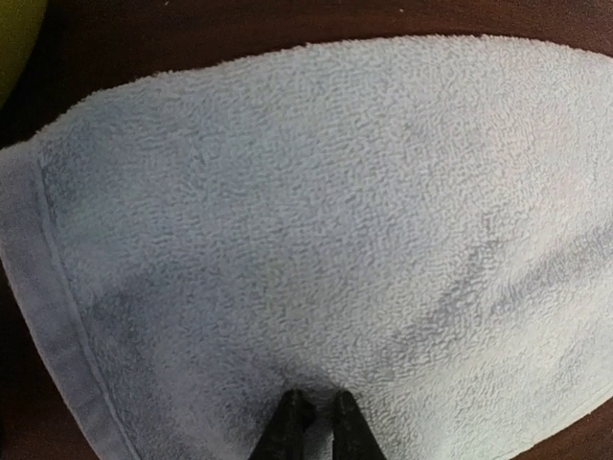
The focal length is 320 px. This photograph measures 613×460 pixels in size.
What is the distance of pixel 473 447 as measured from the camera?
0.096m

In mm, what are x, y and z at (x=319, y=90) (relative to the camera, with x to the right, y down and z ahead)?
(1, -40, 80)

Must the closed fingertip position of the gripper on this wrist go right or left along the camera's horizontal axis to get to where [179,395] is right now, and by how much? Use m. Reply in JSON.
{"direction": "left", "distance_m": 0.043}

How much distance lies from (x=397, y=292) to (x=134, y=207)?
7.7cm

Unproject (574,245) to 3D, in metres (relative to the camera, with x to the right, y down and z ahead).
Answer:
(0.093, 0.002, 0.090)

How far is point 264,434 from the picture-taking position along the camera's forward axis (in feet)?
0.223

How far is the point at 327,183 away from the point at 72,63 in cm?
9.2

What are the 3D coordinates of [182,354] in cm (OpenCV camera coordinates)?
(-3.9, 3.4, 8.6)

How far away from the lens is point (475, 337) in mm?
89

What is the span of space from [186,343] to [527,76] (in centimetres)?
13.7

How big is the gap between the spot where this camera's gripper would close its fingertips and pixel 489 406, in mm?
63

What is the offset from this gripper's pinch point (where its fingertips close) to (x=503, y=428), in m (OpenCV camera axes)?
(0.073, 0.021, 0.004)

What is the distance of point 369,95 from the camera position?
0.080 metres

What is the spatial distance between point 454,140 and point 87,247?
0.367 ft

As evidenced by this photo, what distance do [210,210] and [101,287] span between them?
43mm

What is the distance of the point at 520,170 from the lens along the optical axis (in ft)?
0.280

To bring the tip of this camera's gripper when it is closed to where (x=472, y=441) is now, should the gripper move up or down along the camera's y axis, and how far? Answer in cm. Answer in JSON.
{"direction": "down", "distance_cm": 2.3}

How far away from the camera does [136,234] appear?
80 mm

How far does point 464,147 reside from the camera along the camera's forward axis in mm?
83

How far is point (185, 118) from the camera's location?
78mm

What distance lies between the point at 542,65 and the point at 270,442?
14.0 centimetres

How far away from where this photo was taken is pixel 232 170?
8.0cm
